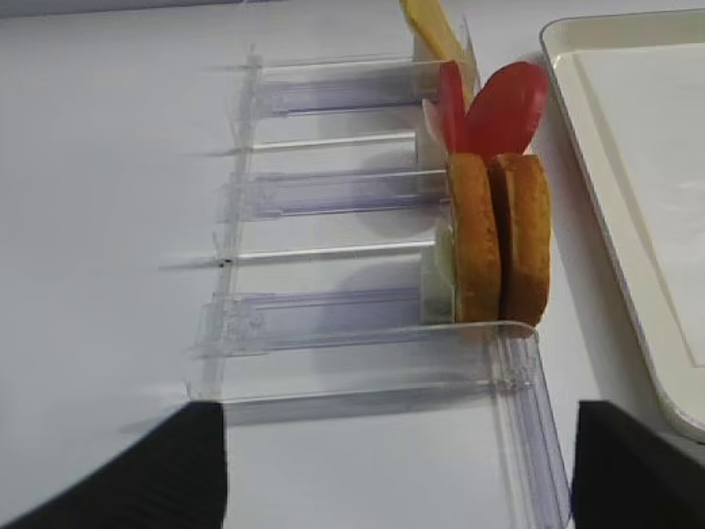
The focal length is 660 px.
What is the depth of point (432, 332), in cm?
38.2
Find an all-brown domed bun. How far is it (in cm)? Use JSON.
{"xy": [518, 179], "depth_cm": 31.1}
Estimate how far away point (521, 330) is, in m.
0.327
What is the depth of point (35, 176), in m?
0.483
